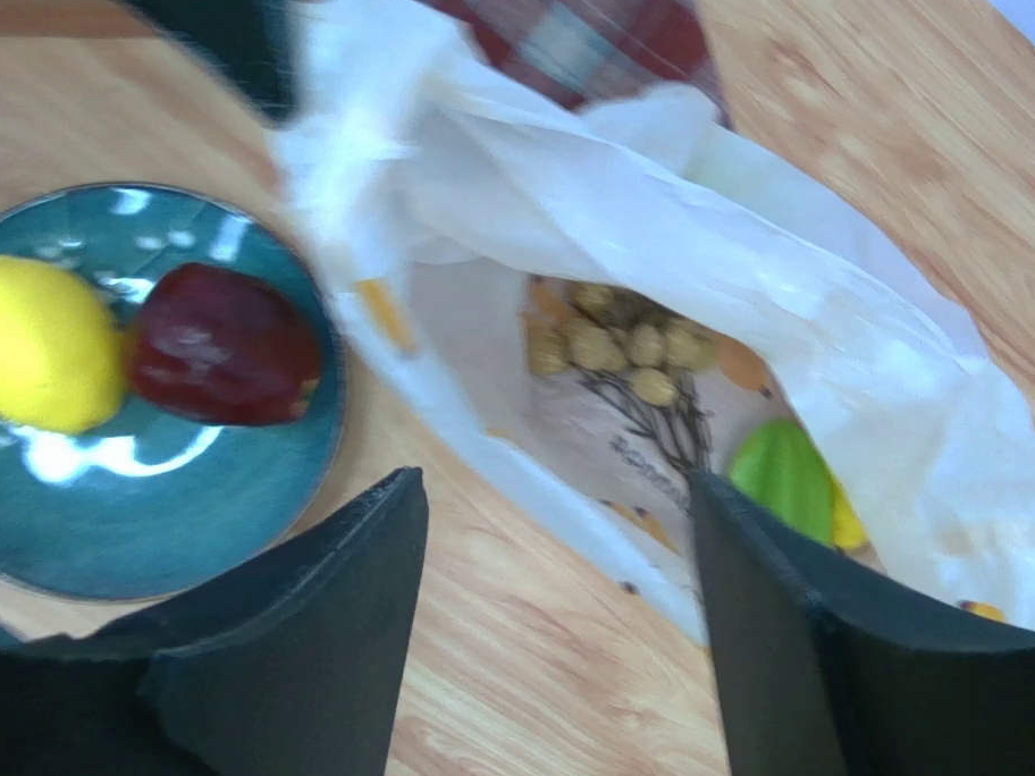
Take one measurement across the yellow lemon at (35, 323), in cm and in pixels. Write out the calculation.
Real size ≈ 7.3 cm
Edge pixels: (14, 422), (48, 264)
Apparent size = sqrt((48 - 14)^2 + (422 - 264)^2) = 162 px
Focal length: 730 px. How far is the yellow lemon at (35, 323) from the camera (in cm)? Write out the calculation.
Distance from the camera = focal length * real size / apparent size = 730 * 7.3 / 162 = 32.9 cm
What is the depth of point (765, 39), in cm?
47.9
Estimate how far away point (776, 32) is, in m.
0.481
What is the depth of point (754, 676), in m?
0.099
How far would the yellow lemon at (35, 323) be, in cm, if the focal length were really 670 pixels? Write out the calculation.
Distance from the camera = focal length * real size / apparent size = 670 * 7.3 / 162 = 30.2 cm
